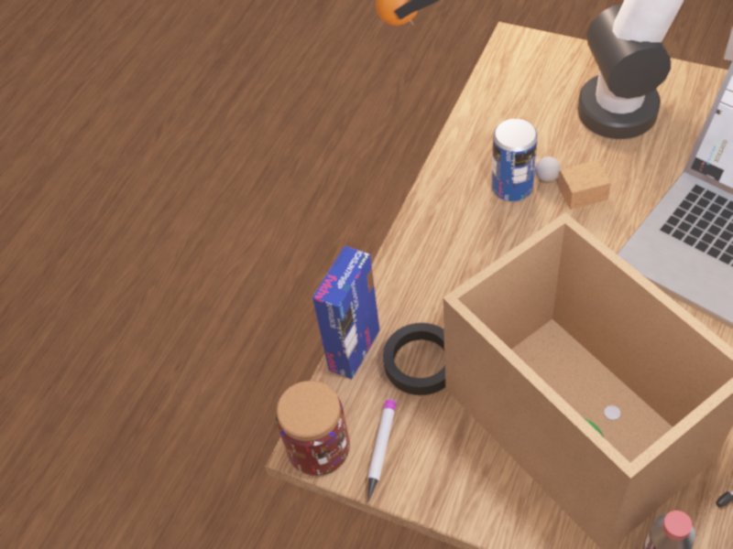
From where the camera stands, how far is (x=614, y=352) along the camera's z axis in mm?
1288

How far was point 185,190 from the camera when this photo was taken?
2.655 m

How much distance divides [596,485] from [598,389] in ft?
0.796

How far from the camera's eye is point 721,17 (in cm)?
289.1

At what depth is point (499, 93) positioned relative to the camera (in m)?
1.665

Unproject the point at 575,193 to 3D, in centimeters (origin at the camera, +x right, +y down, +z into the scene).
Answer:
(31.8, -12.3, 147.3)

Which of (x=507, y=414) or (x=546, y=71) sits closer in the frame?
(x=507, y=414)

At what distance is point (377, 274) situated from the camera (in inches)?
57.45

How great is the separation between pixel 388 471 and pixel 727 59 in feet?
6.619

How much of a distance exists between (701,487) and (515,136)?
1.824 ft

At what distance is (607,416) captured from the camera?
4.213ft

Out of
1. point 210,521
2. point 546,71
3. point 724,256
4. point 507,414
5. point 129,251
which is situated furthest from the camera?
point 129,251

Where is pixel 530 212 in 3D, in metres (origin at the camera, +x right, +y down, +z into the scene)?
(0.253, -0.096, 1.505)

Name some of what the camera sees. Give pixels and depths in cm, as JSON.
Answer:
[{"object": "can", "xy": [513, 159], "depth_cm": 143.9}, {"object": "marker", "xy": [380, 446], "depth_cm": 127.4}]

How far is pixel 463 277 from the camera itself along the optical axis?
144.2 centimetres

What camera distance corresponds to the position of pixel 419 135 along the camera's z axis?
2705 millimetres

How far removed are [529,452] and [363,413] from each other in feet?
0.785

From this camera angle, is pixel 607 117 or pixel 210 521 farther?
pixel 210 521
